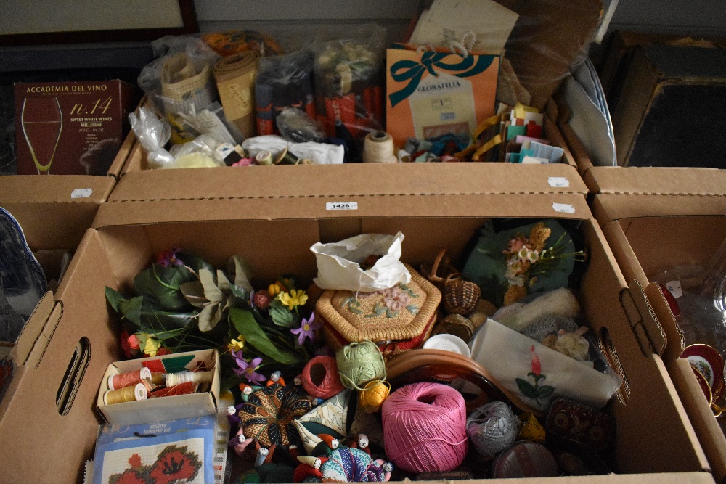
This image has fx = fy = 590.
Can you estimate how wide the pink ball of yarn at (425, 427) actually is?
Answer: About 8.6 cm across.
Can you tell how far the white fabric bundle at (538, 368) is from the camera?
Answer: Estimated at 64.3 cm.
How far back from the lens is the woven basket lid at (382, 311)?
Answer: It's roughly 65.7 cm from the lens.
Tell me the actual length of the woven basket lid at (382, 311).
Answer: I'd say 13.5 cm.
